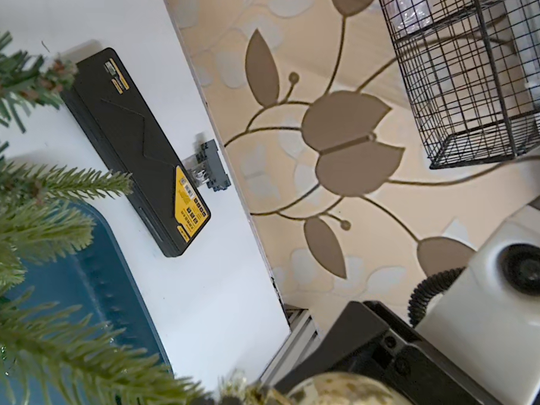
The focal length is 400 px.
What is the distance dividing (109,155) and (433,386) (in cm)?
38.5

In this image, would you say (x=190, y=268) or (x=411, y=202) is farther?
(x=411, y=202)

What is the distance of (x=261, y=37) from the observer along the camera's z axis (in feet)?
2.015

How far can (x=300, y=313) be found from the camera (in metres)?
0.753

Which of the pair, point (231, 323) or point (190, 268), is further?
point (231, 323)

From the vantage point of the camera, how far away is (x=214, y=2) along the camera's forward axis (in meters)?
0.629

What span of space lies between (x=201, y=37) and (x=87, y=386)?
641mm

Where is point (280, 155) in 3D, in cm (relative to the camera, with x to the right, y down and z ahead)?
(1.3, -7.4, 67.3)

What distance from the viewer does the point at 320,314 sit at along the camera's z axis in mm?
754

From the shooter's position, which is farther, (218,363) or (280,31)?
(280,31)

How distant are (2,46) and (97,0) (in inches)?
18.23

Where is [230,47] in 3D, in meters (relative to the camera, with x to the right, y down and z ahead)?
(-0.068, -0.239, 0.645)

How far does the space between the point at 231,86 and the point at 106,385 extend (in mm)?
609

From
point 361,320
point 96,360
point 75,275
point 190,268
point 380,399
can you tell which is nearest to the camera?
point 96,360

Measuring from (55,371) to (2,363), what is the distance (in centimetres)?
2.3

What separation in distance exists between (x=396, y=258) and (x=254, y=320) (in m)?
0.235

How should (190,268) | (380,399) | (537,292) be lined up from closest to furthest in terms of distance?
(380,399)
(537,292)
(190,268)

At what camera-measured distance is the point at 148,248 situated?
487 mm

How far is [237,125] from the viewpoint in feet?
2.269

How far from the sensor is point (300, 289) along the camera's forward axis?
0.754 m

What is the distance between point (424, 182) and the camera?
0.582 meters

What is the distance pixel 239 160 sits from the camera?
0.716 metres

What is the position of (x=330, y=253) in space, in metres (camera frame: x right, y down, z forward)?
(0.098, 0.080, 0.694)
